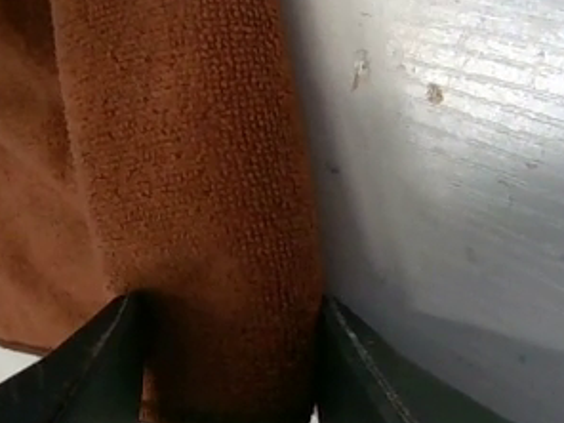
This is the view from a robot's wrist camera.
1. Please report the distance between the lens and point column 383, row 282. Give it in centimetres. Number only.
13.9
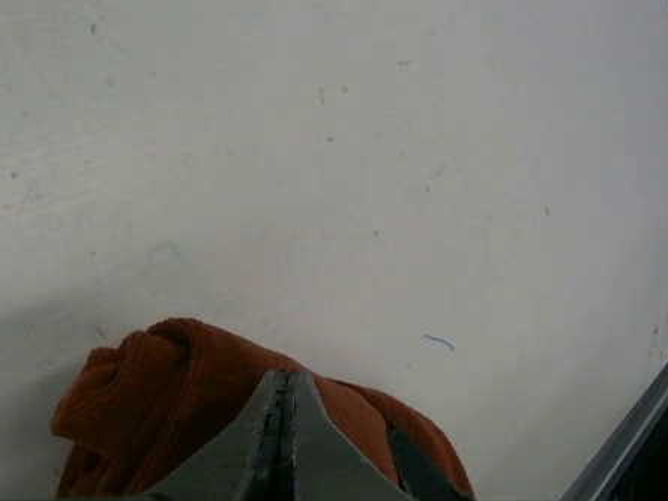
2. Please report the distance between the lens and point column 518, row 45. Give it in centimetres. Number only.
37.9
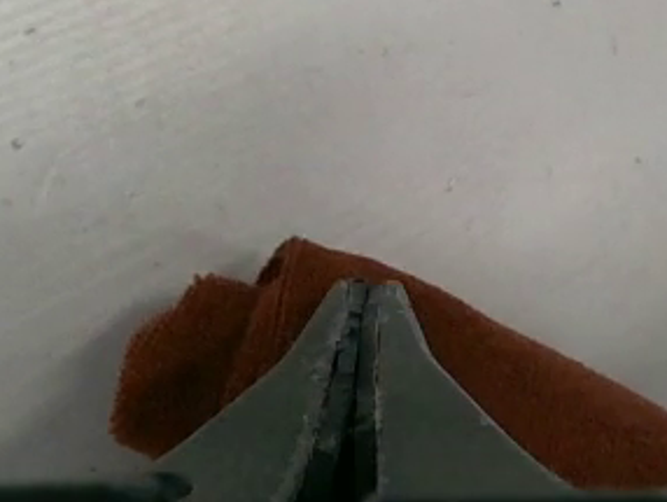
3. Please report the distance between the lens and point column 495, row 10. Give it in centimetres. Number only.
21.4
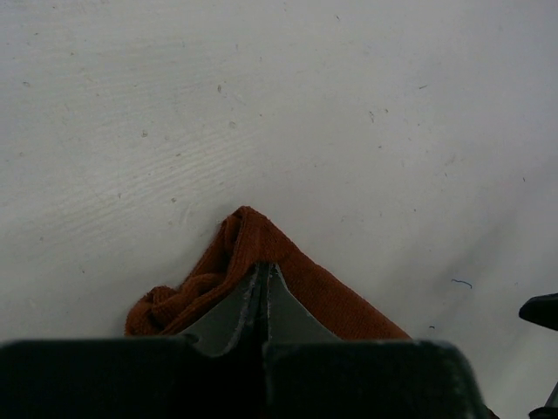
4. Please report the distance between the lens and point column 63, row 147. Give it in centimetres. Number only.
13.1
